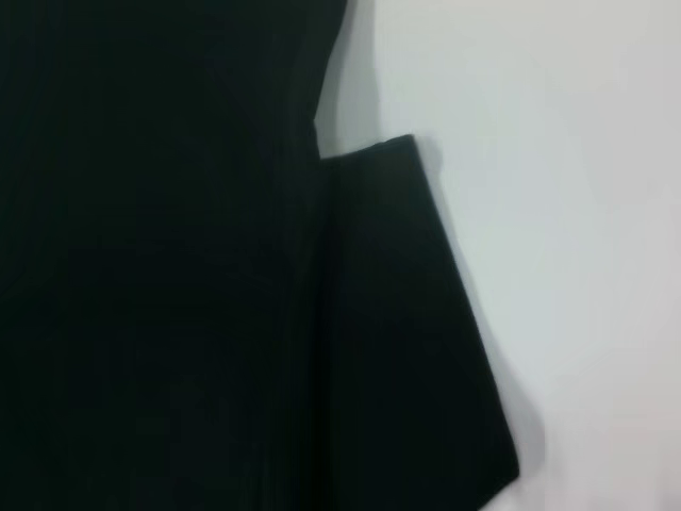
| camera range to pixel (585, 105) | 25.4cm |
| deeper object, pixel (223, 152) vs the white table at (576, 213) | pixel (223, 152) |
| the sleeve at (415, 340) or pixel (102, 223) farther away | pixel (102, 223) |
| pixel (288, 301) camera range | 25.9cm |
